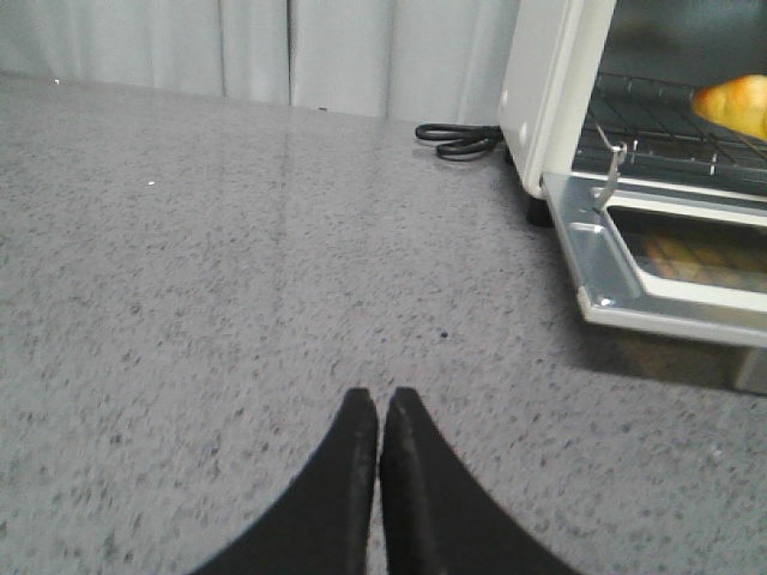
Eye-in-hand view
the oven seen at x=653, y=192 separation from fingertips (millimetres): 316
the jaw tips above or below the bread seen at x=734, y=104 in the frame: below
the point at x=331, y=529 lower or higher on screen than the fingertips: lower
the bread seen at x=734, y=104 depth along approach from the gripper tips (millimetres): 275
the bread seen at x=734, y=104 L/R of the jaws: right
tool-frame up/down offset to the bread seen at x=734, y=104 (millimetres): 35 up
